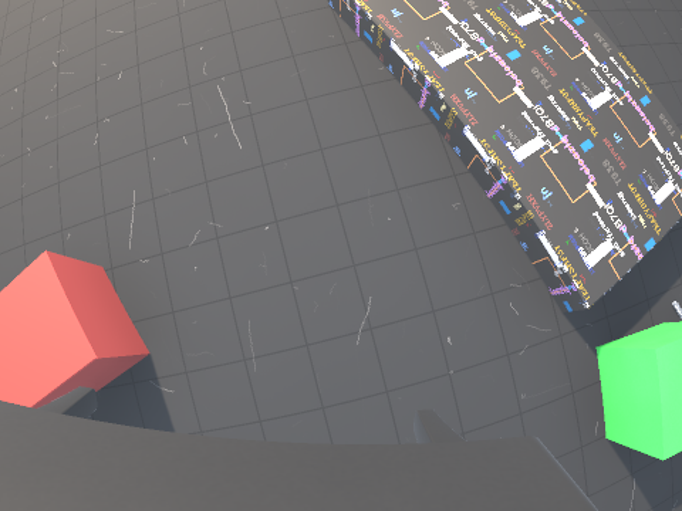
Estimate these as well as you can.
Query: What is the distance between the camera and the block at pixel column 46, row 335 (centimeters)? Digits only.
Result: 14.1
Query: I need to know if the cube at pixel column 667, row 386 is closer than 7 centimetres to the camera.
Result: No.
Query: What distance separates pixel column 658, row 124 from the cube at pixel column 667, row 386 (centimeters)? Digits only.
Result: 12.8
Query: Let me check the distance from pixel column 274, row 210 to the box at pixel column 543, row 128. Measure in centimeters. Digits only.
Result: 12.8
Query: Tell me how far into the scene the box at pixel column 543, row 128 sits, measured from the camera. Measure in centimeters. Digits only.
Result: 17.4
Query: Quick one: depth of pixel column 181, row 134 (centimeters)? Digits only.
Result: 20.4
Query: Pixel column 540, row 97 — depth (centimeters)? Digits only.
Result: 17.6
